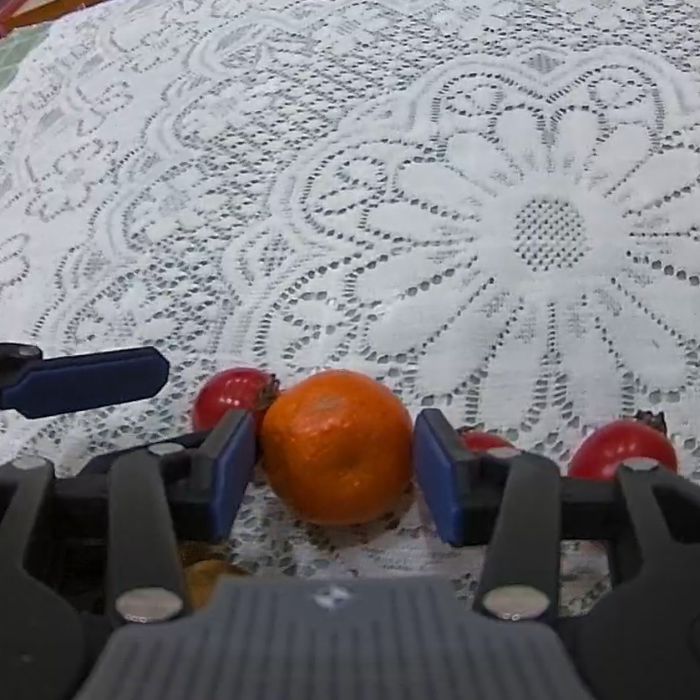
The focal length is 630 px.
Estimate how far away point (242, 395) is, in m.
0.178
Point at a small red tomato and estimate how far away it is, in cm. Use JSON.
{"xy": [633, 438], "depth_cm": 14.5}
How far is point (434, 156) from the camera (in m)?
0.271
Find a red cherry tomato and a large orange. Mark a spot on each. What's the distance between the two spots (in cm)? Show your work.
Red cherry tomato: at (243, 386), depth ≈ 18.1 cm
Large orange: at (336, 438), depth ≈ 13.9 cm
Gap across the image ≈ 2.7 cm
Depth gap = 18.1 - 13.9 = 4.2 cm
Distance = sqrt(gap across the image^2 + depth gap^2) = sqrt(2.7^2 + 4.2^2) = 5.0 cm
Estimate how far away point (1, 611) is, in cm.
4.9
